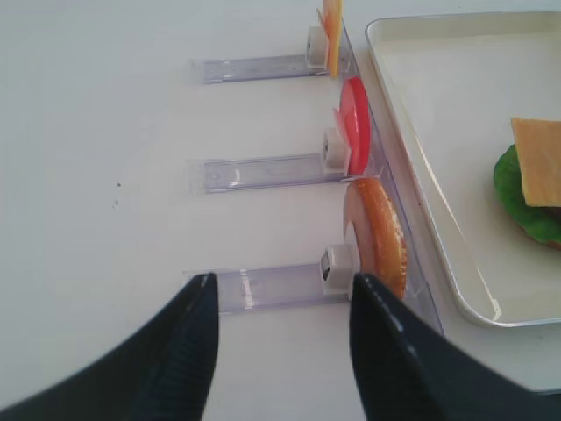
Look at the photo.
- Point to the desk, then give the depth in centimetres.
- <97, 132>, 43 cm
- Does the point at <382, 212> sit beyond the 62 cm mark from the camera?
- No.
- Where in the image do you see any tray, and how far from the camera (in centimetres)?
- <456, 281>, 32 cm
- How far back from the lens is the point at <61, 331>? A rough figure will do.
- 31 cm.
